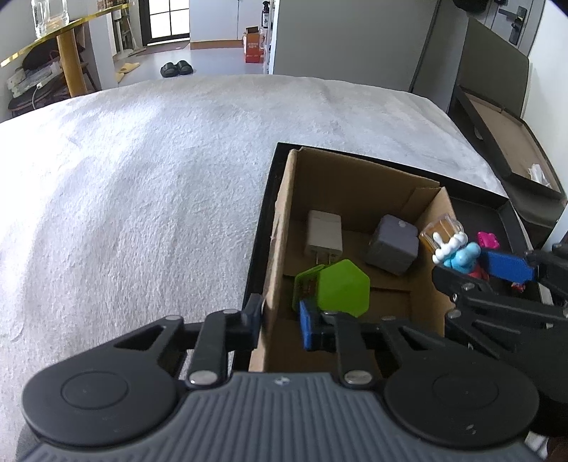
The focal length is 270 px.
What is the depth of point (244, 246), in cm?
27.6
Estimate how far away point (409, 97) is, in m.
0.571
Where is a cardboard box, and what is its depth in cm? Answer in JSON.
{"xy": [359, 189], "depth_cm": 24.3}
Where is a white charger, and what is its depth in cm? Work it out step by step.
Location: (324, 241)
Endpoints: (307, 236), (342, 239)
Size in the image = √((342 − 307)² + (239 − 236)²) = 35 px
Real size ≈ 3.5 cm
Distance from the camera = focal length × real size ÷ size in the image = 270 × 3.5 ÷ 35 = 27.0 cm
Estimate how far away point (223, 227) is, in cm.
28.8
